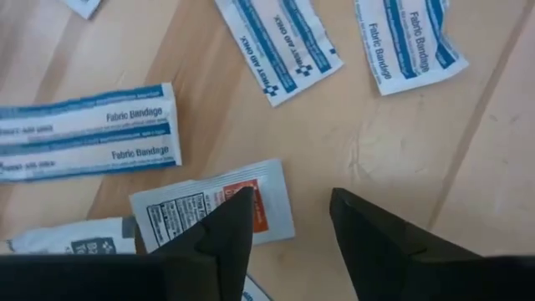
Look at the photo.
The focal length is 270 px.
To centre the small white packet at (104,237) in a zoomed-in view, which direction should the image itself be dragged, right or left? Right.
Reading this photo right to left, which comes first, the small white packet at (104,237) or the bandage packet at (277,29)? The bandage packet.
